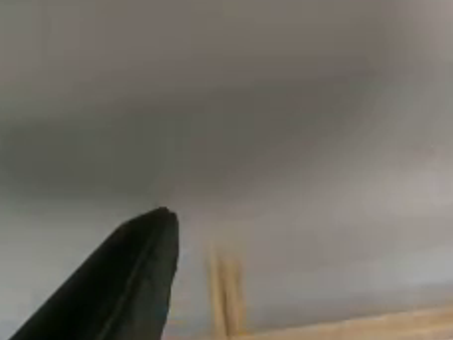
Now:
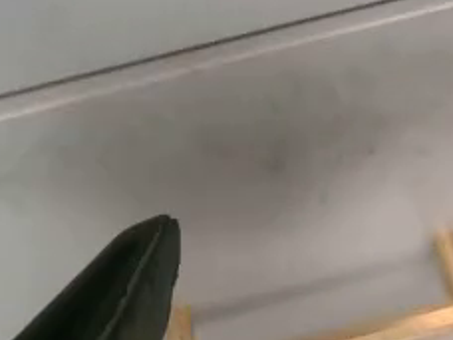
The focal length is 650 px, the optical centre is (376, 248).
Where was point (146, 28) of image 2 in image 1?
out of view
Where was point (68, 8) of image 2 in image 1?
out of view
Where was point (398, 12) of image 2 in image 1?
out of view
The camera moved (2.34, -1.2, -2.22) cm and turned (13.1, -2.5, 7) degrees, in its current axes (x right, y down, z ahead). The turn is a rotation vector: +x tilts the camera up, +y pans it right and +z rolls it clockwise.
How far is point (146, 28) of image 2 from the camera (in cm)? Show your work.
In image 1: out of view, so can't triangulate
Depth by eye ≈ 13.3 cm
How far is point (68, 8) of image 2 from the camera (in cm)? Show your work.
In image 1: out of view, so can't triangulate
Depth by eye ≈ 12.4 cm
